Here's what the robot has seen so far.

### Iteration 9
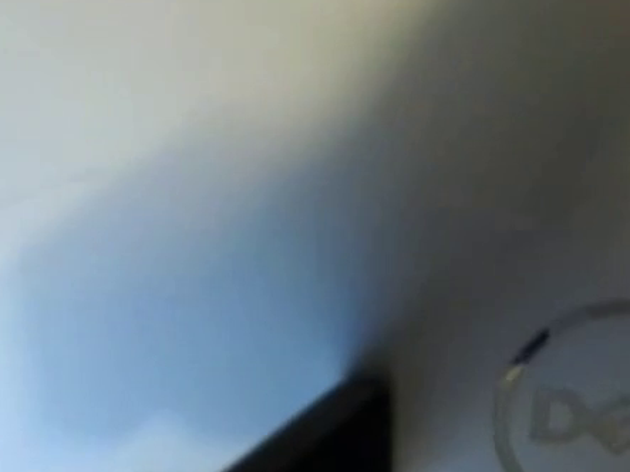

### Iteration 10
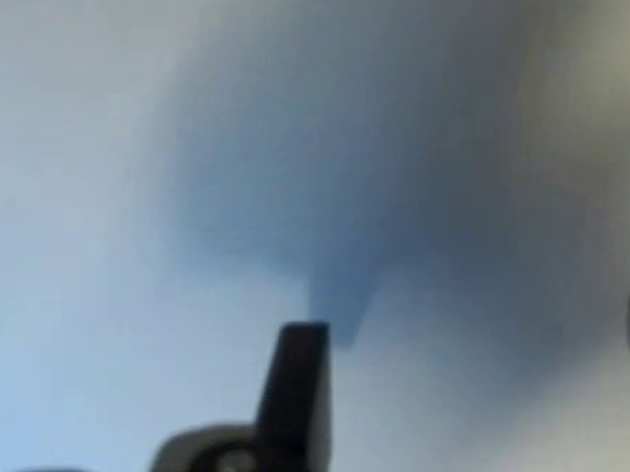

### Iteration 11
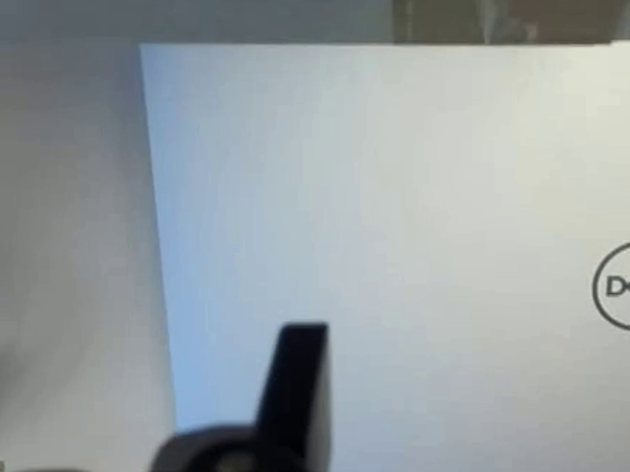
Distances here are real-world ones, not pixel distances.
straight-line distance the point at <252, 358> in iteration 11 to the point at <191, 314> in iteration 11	2.7 centimeters.
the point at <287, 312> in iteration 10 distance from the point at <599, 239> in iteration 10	5.3 centimeters.
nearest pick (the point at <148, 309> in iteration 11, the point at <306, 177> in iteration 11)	The point at <306, 177> in iteration 11.
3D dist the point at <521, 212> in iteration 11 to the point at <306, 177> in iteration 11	7.5 centimeters.
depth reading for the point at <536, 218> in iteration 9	14.2 centimeters.
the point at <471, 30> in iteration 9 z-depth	13.6 centimeters.
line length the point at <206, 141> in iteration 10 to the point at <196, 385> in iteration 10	4.2 centimeters.
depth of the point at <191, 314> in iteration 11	38.0 centimeters.
